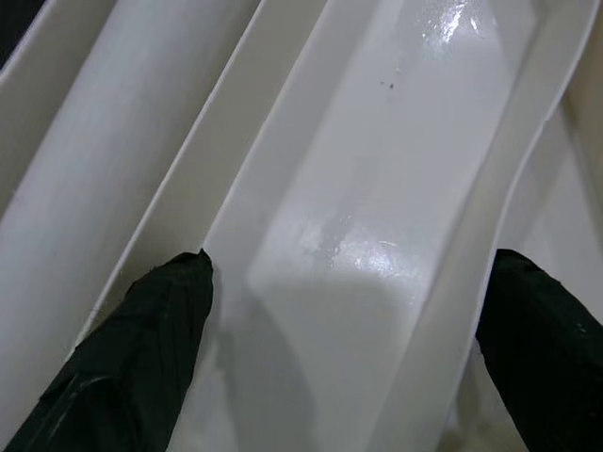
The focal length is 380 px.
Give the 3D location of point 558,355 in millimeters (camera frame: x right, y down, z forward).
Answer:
(44, 23, 66)

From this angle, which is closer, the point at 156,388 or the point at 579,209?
the point at 156,388

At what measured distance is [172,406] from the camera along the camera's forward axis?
0.074 meters

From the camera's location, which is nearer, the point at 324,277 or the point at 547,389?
the point at 547,389

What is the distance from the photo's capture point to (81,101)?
103mm

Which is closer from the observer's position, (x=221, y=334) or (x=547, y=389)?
(x=547, y=389)

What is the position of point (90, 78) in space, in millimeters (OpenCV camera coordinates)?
(-58, -40, 104)

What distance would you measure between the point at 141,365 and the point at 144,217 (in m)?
0.040

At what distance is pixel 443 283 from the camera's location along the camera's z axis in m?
0.107

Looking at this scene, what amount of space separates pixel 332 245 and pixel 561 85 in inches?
2.75

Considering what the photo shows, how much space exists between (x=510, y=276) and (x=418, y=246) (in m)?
0.035

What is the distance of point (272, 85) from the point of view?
0.113 m

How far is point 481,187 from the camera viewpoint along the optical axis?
10.5cm

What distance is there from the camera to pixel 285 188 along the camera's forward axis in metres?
0.111

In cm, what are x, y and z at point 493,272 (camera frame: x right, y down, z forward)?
(4.3, 1.1, 8.6)

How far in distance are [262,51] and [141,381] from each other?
0.286 ft

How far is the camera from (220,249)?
0.108 m

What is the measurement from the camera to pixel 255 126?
11.2cm

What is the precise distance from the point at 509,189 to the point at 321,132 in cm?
5.4

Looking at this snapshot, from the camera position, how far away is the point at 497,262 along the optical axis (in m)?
0.086
